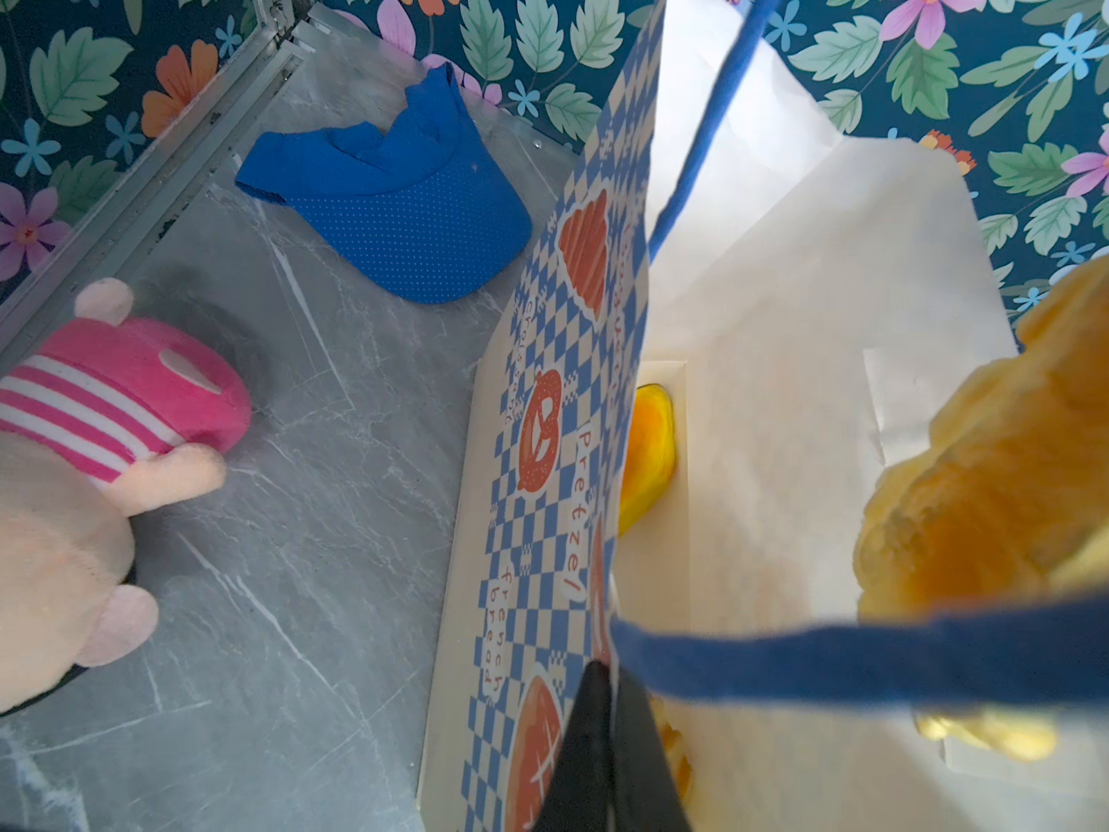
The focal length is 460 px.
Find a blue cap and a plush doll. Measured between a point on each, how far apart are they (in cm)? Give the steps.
Blue cap: at (407, 197), depth: about 35.9 cm
Plush doll: at (107, 428), depth: about 21.8 cm
Offset across the image: about 18.2 cm
Depth offset = 35.9 - 21.8 = 14.1 cm
Distance = sqrt(offset across the image^2 + depth offset^2) = sqrt(18.2^2 + 14.1^2) = 23.0 cm
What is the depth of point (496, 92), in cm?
47.4
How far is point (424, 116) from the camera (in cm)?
37.6
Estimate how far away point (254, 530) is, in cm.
28.4
